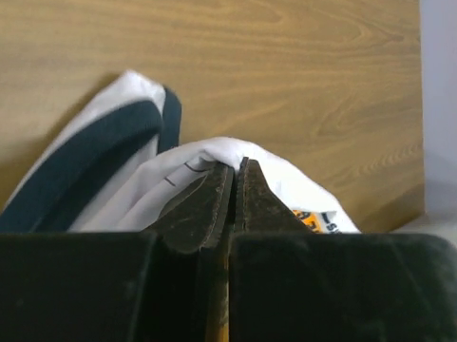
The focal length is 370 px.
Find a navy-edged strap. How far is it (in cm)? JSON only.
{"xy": [53, 197], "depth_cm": 17.6}
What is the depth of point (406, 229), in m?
0.486
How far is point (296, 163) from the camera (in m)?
0.340
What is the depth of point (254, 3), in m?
0.297
